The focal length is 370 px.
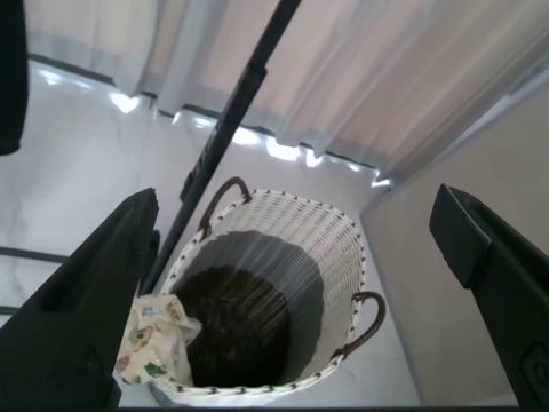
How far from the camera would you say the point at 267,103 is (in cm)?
144.9

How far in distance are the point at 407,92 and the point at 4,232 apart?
1432 millimetres

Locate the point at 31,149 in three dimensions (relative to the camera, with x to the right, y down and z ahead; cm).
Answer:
(-70.9, -16.5, 105.0)

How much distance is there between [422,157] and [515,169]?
0.556 metres

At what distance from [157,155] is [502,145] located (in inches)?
44.65

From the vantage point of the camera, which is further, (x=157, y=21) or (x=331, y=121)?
(x=331, y=121)

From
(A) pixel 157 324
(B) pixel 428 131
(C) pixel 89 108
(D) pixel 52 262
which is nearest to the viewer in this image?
(A) pixel 157 324

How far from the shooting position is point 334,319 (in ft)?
2.443

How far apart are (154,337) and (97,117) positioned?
99.8cm

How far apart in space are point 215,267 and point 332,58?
0.823 m

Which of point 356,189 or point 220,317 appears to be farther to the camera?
point 356,189

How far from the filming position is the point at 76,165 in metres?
1.091

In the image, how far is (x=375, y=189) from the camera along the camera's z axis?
1768mm

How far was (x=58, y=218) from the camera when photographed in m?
0.979

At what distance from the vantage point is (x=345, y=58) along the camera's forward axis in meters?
1.287

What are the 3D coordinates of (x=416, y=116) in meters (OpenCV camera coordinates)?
(0.606, -0.385, 1.591)

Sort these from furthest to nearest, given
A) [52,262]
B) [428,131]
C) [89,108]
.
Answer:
[428,131]
[89,108]
[52,262]

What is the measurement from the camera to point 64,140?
3.671 ft

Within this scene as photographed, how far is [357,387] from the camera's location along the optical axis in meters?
1.117

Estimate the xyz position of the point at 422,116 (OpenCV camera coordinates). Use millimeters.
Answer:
(631, -386, 1592)

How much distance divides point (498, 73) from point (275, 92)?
842mm

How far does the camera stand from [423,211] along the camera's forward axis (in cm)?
136.2

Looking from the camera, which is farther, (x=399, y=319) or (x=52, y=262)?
(x=399, y=319)
